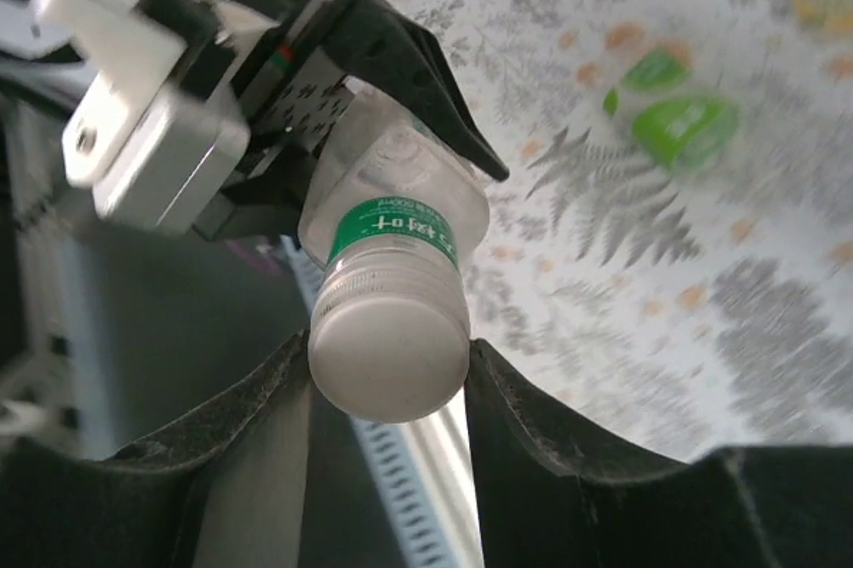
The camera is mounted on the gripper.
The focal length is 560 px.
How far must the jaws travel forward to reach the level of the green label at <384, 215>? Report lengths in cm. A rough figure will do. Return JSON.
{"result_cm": 3}
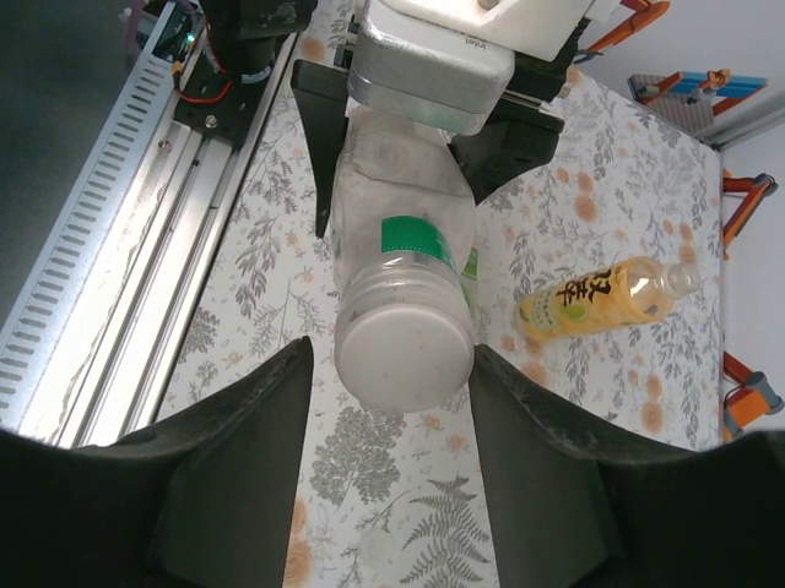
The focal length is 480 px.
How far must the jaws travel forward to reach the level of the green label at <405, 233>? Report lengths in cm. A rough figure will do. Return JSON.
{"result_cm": 4}
